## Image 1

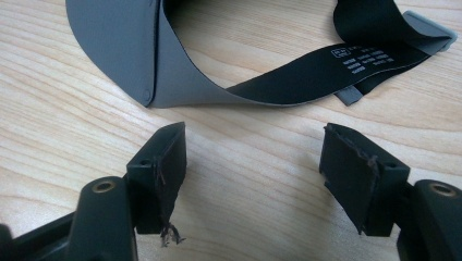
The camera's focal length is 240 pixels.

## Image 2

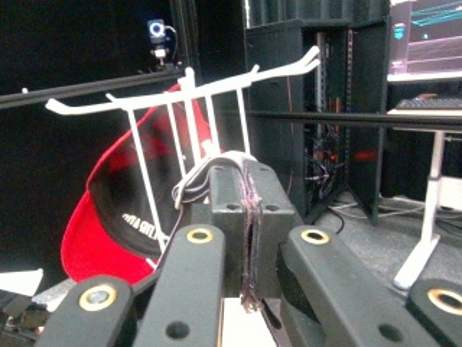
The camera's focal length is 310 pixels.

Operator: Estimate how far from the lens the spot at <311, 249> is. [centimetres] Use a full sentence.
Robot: In camera coordinates, the spot at <311, 249> has a depth of 7.0 centimetres.
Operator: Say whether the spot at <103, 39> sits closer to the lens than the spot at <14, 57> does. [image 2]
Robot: Nope
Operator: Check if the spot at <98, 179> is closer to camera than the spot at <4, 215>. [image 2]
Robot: Yep
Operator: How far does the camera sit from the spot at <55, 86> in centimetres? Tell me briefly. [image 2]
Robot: The camera depth at the spot at <55, 86> is 114.6 centimetres.
